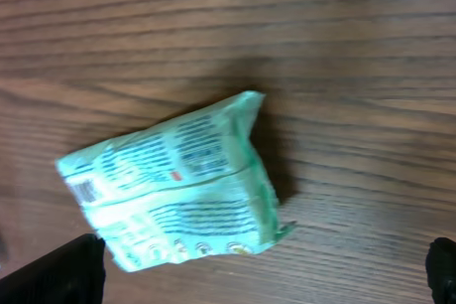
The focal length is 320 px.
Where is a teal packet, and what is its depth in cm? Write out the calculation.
Pixel: (170, 185)
Opposite edges: (157, 124), (203, 255)
Apparent size = sqrt((203 - 157)^2 + (255 - 124)^2) = 139 px
True size ≈ 6.8 cm
Distance from the camera = focal length * true size / apparent size = 320 * 6.8 / 139 = 15.7 cm
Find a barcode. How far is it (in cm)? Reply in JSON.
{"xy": [85, 192], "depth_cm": 16.4}
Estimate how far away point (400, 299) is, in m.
0.183
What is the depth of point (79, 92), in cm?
17.1
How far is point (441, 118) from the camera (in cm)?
14.2
